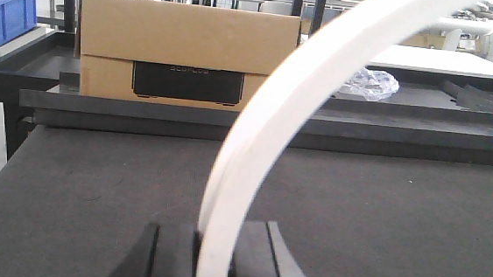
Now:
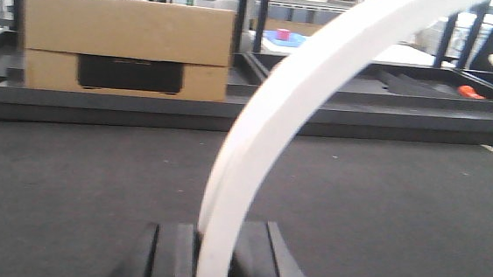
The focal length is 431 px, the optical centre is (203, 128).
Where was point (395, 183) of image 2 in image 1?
[478, 213]
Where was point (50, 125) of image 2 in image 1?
[103, 133]
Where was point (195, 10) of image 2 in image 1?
[259, 16]
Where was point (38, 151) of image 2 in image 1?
[92, 162]
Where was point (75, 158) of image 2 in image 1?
[130, 171]
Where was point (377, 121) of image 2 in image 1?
[454, 140]
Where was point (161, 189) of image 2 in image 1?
hidden
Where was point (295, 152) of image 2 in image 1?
[362, 172]
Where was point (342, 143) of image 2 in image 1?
[414, 164]
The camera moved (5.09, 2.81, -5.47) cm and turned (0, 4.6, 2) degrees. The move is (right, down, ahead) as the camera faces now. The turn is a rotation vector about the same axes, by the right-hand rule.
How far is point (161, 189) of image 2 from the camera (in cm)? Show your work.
In image 1: hidden, so can't triangulate
Depth by eye ≈ 77.4 cm
